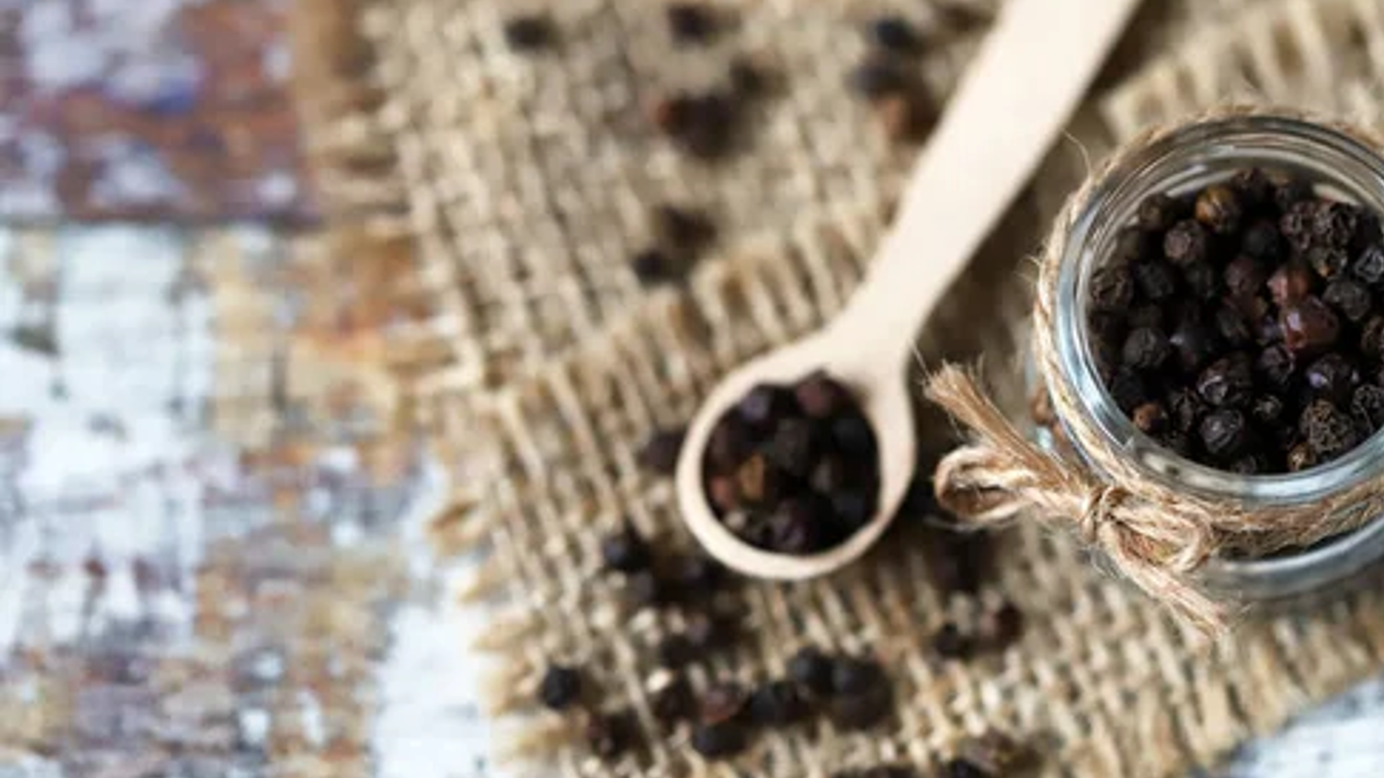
The wooden spoon sits 301 millimetres from the camera.
The wooden spoon at (941, 229) lies at a distance from the glass jar at (1339, 474) of about 68 millimetres.
Seen from the camera, the glass jar lies at a depth of 248 millimetres.
